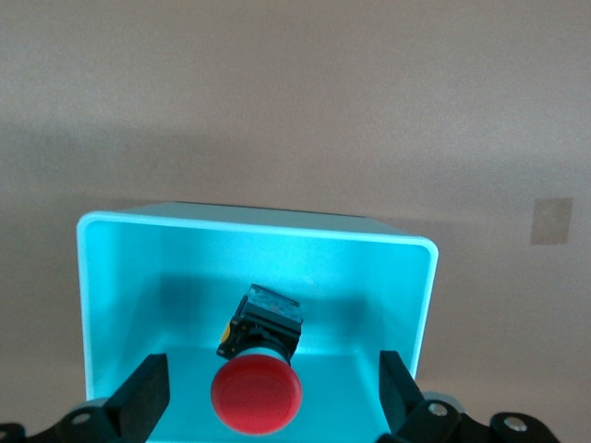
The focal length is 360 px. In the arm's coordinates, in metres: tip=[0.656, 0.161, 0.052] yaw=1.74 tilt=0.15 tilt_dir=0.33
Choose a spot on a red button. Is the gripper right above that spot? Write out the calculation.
Red button: pixel (257, 392)
Spot straight below the gripper: (275, 360)
Offset right in the image ≈ -0.007 m
Offset up in the image ≈ -0.002 m
Image right, in the arm's axes = (cos(yaw), sin(yaw)) = (cos(1.74), sin(1.74)) = (-0.168, 0.986)
Image up, in the arm's axes = (-sin(yaw), cos(yaw)) = (-0.986, -0.168)
Move = offset right · image right + offset up · image up = -0.007 · (-0.168, 0.986) + (-0.002) · (-0.986, -0.168) = (0.003, -0.007) m
Target = tip + move = (0.656, 0.161) + (0.003, -0.007) = (0.659, 0.154) m
Length of the move = √(0.003² + (-0.007)²) = 0.008 m
Lined up (within 0.02 m)? 0.008 < 0.02, so yes
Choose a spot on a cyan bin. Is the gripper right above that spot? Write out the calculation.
Cyan bin: pixel (249, 221)
Spot straight below the gripper: (275, 360)
Offset right in the image ≈ -0.009 m
Offset up in the image ≈ 0.065 m
Image right, in the arm's axes = (cos(yaw), sin(yaw)) = (cos(1.74), sin(1.74)) = (-0.168, 0.986)
Image up, in the arm's axes = (-sin(yaw), cos(yaw)) = (-0.986, -0.168)
Move = offset right · image right + offset up · image up = -0.009 · (-0.168, 0.986) + 0.065 · (-0.986, -0.168) = (-0.063, -0.020) m
Target = tip + move = (0.656, 0.161) + (-0.063, -0.020) = (0.593, 0.141) m
Length of the move = √((-0.063)² + (-0.020)²) = 0.066 m
Lined up (within 0.02 m)? 0.066 ≥ 0.02, so no
